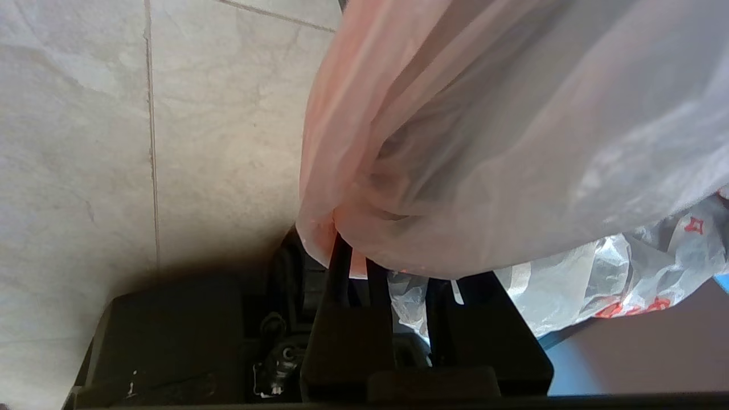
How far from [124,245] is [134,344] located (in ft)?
0.457

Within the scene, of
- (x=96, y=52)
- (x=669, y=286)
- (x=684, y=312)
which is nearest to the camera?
(x=669, y=286)

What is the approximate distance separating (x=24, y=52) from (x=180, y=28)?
12.0cm

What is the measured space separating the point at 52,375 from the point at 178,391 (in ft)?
1.844

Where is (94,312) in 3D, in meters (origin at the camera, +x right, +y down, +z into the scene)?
(-0.423, 0.162, 0.579)

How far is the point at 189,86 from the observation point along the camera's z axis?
34.1 cm

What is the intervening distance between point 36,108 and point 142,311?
251 millimetres

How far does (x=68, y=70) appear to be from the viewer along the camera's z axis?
308 mm

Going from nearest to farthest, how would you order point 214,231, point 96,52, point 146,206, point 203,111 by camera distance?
point 96,52 < point 203,111 < point 146,206 < point 214,231

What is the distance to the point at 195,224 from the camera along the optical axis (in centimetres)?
48.1

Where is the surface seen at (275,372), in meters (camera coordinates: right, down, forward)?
(-0.082, 0.152, 0.344)

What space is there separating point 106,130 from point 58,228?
169 mm

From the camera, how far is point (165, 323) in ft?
1.396

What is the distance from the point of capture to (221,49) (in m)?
0.323

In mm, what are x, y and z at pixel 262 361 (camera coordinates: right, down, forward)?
(-97, 145, 355)

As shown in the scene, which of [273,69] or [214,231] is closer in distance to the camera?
[273,69]

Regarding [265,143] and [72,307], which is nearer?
[265,143]

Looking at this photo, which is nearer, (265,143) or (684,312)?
(265,143)

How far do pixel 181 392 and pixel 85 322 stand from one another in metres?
0.375

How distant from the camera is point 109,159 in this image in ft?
1.244

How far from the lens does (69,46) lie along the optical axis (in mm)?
295

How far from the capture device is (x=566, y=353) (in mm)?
1169

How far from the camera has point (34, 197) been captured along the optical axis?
15.51 inches
